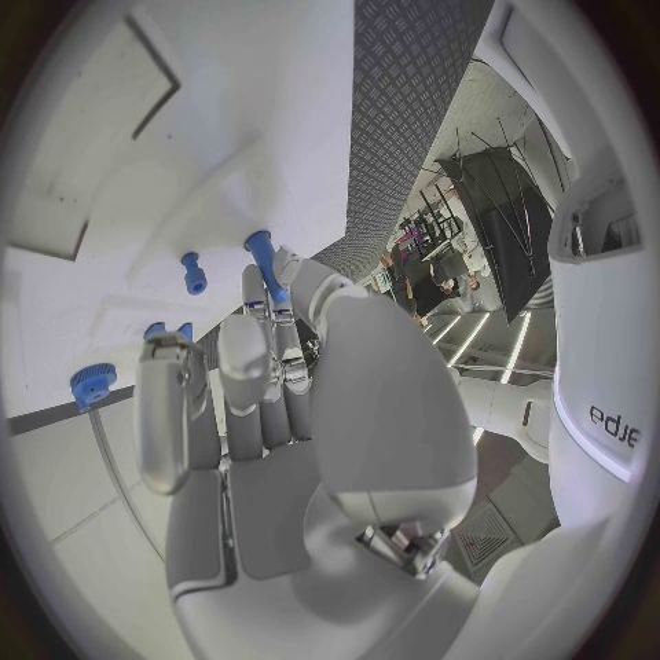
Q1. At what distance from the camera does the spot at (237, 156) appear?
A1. 6.9 cm.

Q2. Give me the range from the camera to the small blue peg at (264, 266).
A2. 12.3 cm.

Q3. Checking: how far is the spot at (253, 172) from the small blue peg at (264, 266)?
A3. 5.2 cm.

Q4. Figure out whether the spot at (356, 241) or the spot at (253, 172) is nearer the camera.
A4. The spot at (253, 172).

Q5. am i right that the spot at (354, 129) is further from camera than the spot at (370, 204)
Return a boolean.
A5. False

